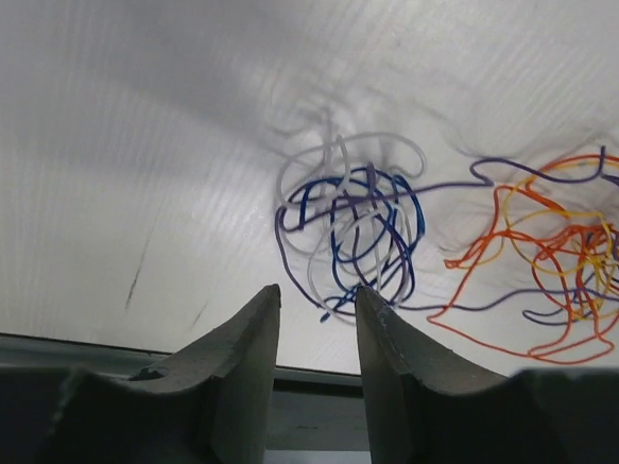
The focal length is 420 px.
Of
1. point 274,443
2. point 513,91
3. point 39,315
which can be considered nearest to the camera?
point 513,91

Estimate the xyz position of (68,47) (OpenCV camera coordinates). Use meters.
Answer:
(-0.076, -0.058, 0.134)

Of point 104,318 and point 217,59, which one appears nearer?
point 217,59

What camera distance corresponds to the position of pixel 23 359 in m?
0.257

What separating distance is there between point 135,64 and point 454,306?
235 millimetres

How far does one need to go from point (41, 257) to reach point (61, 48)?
10.6 cm

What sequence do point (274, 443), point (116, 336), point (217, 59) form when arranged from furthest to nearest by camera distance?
point (274, 443) > point (116, 336) > point (217, 59)

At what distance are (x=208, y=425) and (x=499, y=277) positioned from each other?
241 mm

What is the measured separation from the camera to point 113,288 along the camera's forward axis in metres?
0.219

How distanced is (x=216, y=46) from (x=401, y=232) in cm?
12.5

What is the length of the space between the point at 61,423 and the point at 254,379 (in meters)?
0.067

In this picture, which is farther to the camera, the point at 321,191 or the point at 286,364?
the point at 286,364

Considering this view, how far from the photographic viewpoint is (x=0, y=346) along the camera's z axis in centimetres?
24.4

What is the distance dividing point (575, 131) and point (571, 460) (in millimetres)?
194

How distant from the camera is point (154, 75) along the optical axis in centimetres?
14.3

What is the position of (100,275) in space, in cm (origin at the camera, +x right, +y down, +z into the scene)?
(-10.5, 2.2, 21.1)

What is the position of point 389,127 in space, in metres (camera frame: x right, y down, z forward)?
(0.032, -0.042, 0.170)

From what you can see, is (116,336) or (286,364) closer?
(116,336)

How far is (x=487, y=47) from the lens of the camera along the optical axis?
0.493 ft

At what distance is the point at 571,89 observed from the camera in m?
0.167

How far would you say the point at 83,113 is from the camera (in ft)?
0.490

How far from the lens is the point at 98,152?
161mm

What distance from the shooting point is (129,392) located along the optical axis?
0.041 meters
